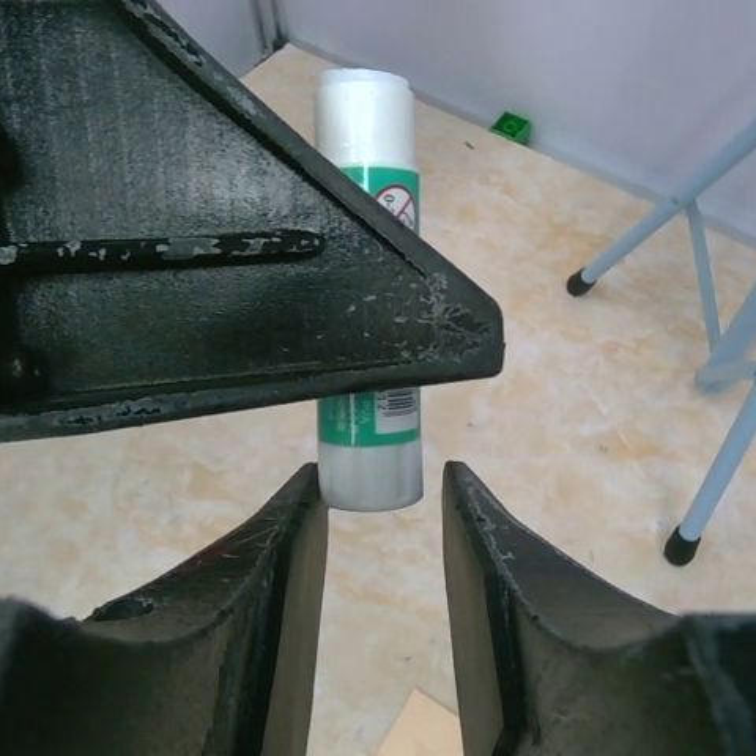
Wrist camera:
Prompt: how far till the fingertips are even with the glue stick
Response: Approx. 26mm.

